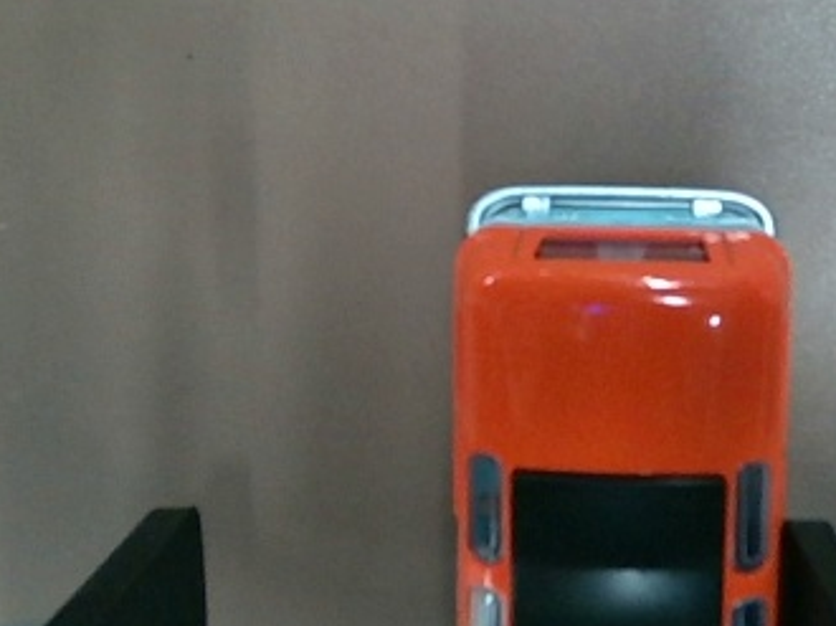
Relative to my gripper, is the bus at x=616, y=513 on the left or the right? right
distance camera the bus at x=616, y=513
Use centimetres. 13.2
